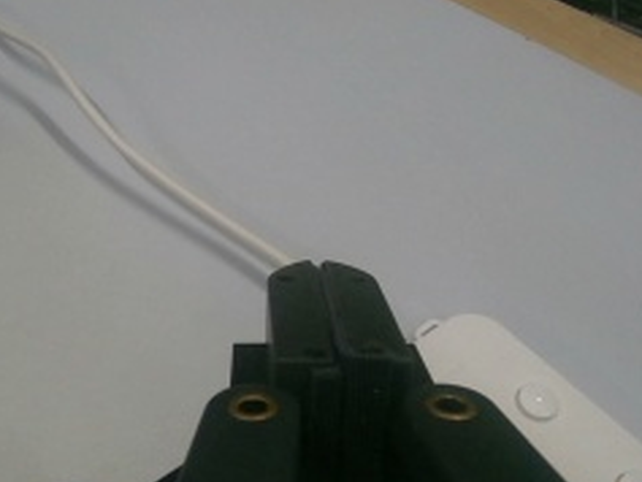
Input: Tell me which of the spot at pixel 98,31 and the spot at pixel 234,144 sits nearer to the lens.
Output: The spot at pixel 234,144.
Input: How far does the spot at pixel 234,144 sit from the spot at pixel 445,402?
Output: 11.8 inches.
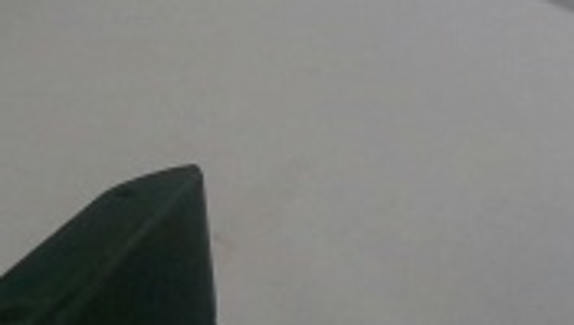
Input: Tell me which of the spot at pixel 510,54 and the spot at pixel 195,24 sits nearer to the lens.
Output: The spot at pixel 510,54.
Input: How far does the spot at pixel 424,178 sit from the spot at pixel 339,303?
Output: 1.7 inches.
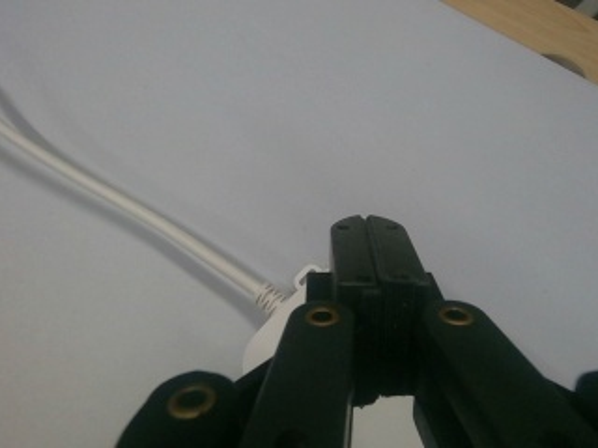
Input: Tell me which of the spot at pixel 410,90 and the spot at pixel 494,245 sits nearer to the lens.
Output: The spot at pixel 494,245.
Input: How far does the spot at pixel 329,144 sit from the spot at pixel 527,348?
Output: 6.3 inches.
